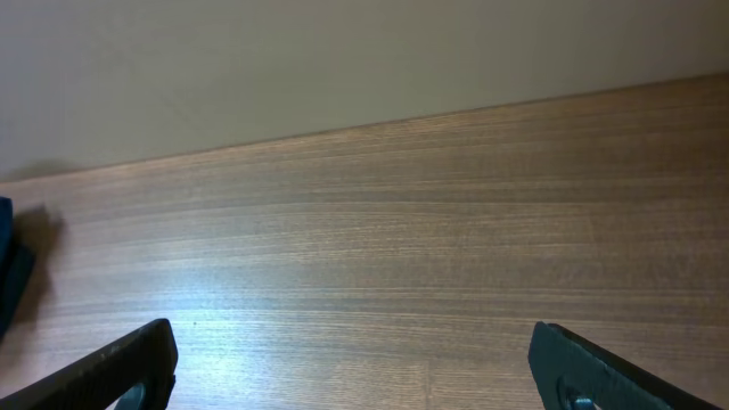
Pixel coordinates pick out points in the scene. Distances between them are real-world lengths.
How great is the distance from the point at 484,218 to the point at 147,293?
42.3cm

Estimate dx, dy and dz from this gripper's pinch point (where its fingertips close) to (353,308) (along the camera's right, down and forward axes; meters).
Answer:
(-0.008, 0.076, 0.299)

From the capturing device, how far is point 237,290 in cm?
43.6

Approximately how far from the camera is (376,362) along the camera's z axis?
36.5 centimetres

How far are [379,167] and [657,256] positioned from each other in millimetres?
293

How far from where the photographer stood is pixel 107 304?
1.565 feet

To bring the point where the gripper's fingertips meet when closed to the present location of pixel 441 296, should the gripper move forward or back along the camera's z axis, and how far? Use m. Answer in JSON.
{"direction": "forward", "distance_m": 0.280}

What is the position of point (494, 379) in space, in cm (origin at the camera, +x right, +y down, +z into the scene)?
(12.2, 16.0, 33.3)

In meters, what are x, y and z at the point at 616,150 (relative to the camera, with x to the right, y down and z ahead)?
(0.271, -0.056, 0.388)

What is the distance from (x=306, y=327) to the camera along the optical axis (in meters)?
0.398

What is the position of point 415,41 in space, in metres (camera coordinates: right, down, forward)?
(0.052, -0.156, 0.354)

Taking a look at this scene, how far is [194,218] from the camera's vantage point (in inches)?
19.59

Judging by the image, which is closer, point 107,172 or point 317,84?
point 317,84

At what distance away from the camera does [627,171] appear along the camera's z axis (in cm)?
37.7

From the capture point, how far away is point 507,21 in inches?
13.05

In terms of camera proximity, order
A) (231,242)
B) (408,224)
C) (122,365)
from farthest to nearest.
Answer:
1. (231,242)
2. (408,224)
3. (122,365)

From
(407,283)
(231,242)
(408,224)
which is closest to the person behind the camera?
(407,283)

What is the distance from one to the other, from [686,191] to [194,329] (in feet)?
1.777

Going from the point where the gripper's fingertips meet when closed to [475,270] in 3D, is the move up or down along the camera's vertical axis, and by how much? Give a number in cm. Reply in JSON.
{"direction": "down", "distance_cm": 3.3}

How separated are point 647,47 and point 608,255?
209mm

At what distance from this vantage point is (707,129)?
0.374 meters

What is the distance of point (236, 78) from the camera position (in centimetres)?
40.3

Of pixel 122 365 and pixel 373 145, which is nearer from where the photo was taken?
pixel 122 365

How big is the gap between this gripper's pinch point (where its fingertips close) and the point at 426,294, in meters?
0.298

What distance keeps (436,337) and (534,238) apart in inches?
5.54

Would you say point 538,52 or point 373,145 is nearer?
point 538,52

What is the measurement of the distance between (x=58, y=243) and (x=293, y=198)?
0.379 m
